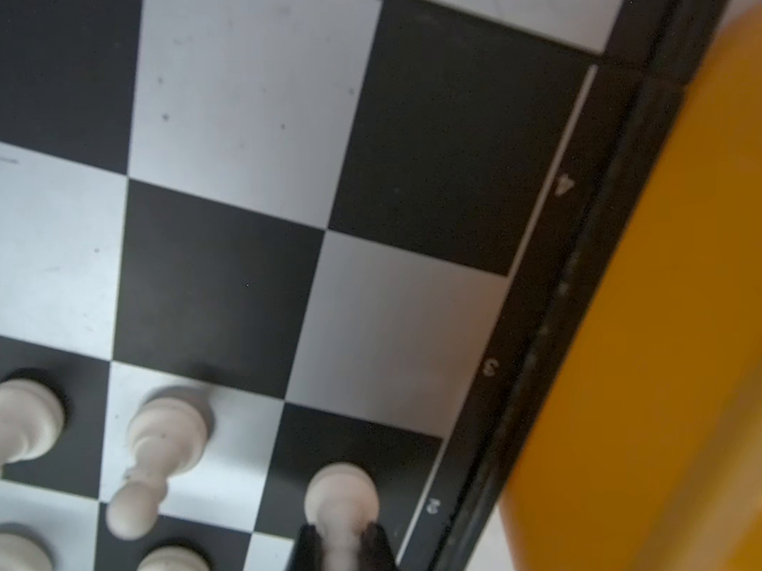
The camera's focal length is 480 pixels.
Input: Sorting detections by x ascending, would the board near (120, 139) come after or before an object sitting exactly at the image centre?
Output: before
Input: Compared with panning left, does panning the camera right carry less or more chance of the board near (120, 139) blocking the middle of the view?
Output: less
